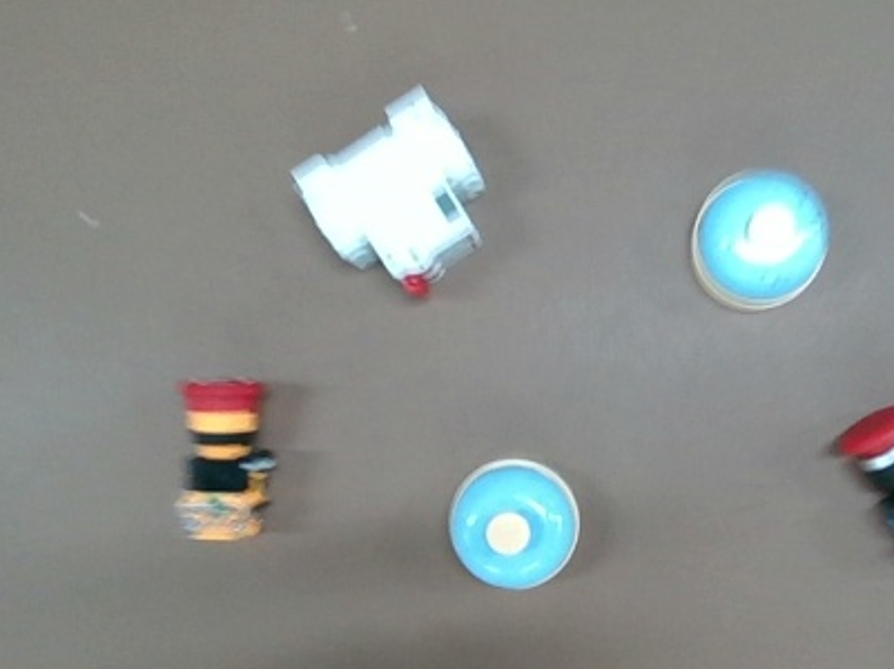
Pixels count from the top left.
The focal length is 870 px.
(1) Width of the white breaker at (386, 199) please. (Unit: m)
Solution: About 0.077 metres
